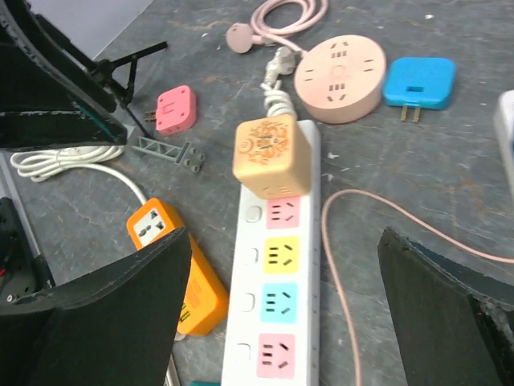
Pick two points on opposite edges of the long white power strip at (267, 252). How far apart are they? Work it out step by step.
True size ≈ 8.1 cm
Edge pixels: (235, 252), (320, 254)
Apparent size = sqrt((320 - 235)^2 + (254 - 252)^2) = 85 px
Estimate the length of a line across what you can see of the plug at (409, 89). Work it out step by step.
True size ≈ 6.5 cm
Edge pixels: (383, 89), (451, 91)
Apparent size = sqrt((451 - 383)^2 + (91 - 89)^2) = 68 px
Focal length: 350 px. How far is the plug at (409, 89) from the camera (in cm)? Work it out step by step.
Distance = focal length * true size / apparent size = 350 * 6.5 / 68 = 33.5 cm
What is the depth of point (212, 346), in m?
0.337
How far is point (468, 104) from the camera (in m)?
0.341
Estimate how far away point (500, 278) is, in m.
0.275
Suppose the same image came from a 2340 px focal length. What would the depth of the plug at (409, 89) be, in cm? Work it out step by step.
Distance = focal length * true size / apparent size = 2340 * 6.5 / 68 = 223.7 cm
